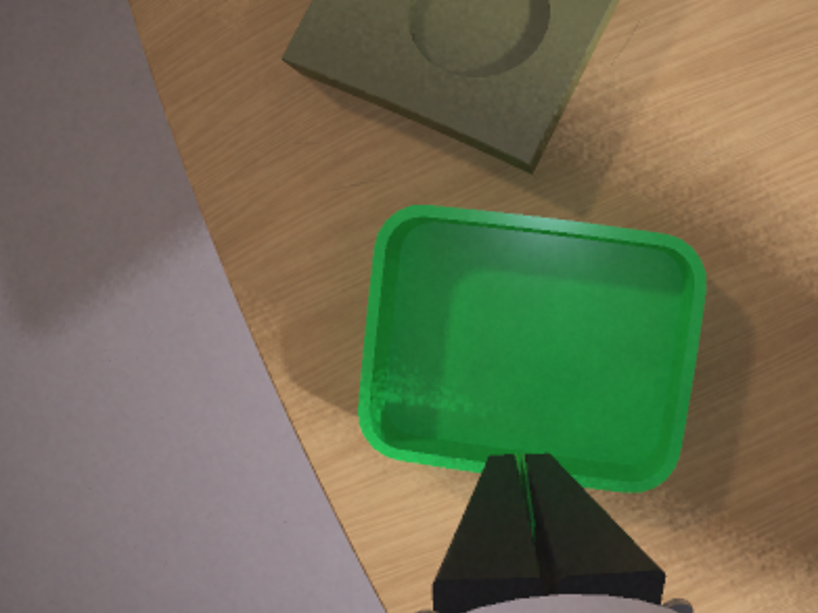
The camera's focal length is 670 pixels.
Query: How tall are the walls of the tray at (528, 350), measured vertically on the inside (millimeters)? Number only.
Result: 22
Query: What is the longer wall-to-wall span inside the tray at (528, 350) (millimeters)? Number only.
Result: 107
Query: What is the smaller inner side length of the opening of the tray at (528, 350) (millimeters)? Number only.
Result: 82
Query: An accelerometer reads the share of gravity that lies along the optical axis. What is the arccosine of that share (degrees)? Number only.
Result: 13
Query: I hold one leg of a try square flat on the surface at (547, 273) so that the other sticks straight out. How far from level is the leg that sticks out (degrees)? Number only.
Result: 90
